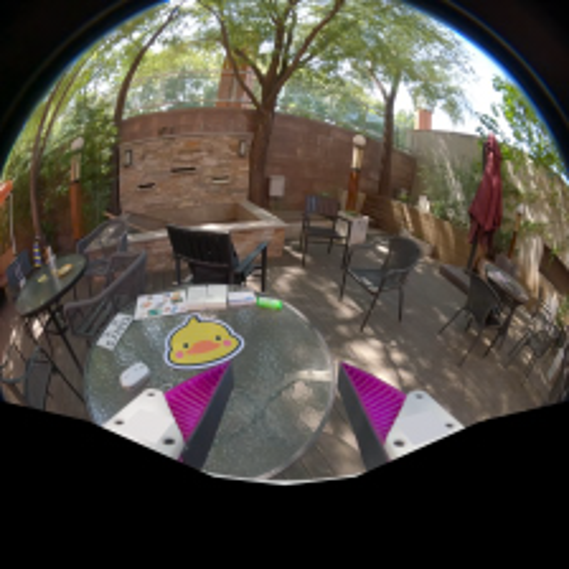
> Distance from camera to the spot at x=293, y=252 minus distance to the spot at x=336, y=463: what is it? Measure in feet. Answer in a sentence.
I'd say 7.8 feet.
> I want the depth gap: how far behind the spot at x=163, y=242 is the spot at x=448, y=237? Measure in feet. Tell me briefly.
Around 4.3 feet, I think.
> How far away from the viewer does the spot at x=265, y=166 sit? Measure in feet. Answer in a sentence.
It's roughly 13.2 feet from the lens.
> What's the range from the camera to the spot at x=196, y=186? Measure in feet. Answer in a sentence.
The camera is 12.1 feet from the spot at x=196, y=186.
